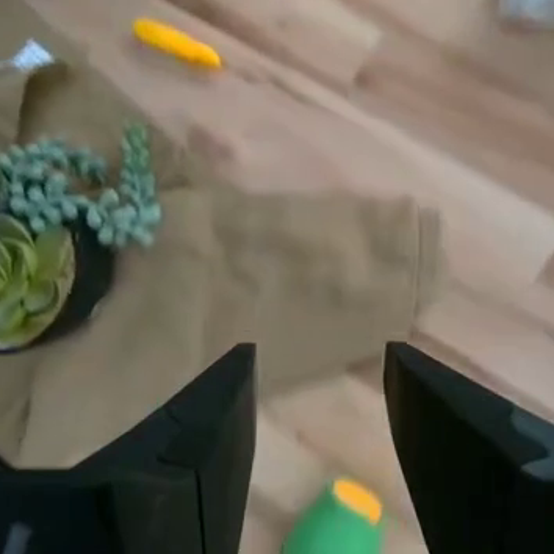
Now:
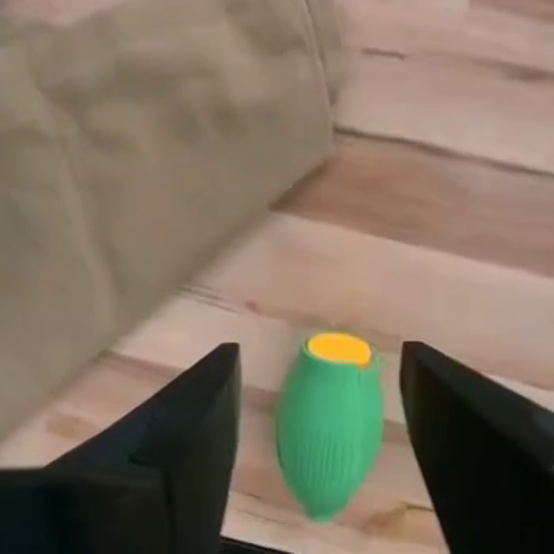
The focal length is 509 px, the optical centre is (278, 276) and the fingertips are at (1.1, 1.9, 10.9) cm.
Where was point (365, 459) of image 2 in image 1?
out of view
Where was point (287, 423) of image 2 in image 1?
[295, 542]
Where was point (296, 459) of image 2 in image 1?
out of view
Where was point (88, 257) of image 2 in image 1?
[192, 350]
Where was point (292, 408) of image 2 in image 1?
[303, 532]
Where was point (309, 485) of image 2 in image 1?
out of view
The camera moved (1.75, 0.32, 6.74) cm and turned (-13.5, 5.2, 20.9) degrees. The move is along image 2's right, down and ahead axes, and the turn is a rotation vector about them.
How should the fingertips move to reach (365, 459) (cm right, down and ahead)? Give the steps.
In image 1: out of view, so can't triangulate
Depth by eye ≈ 21.7 cm
Right of the camera = (x − centre x) × depth / focal length = (365 − 278) × 21.7 / 509 = 3.7 cm
Down from the camera = (y − centre y) × depth / focal length = (459 − 276) × 21.7 / 509 = 7.8 cm
From the fingertips = (right, down, depth) − fingertips = (3.7, 7.8, 21.7) − (1.1, 1.9, 10.9) = (2.6, 5.9, 10.8) cm
Between the fingers? no
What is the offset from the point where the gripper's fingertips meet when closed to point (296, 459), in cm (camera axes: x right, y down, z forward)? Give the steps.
In image 1: out of view, so can't triangulate
Depth by eye ≈ 21.7 cm
Right of the camera = (x − centre x) × depth / focal length = (296 − 278) × 21.7 / 509 = 0.8 cm
Down from the camera = (y − centre y) × depth / focal length = (459 − 276) × 21.7 / 509 = 7.8 cm
From the fingertips = (right, down, depth) − fingertips = (0.8, 7.8, 21.7) − (1.1, 1.9, 10.9) = (-0.3, 5.9, 10.8) cm
Between the fingers? no
